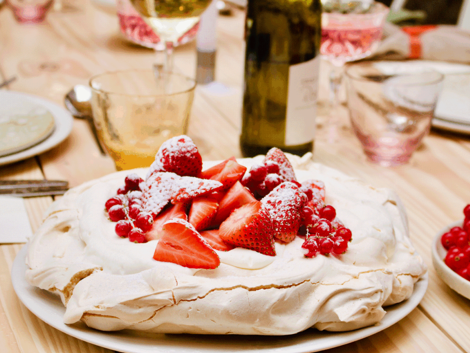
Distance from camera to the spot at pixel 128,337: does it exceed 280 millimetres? Yes.
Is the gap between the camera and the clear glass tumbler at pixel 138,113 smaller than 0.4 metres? No.
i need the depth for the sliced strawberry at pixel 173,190 56.8 centimetres.
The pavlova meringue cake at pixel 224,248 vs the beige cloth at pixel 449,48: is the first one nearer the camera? Yes.
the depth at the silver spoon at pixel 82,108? That's 87.9 centimetres.
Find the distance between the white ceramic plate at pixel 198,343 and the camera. 52.4 centimetres or so.
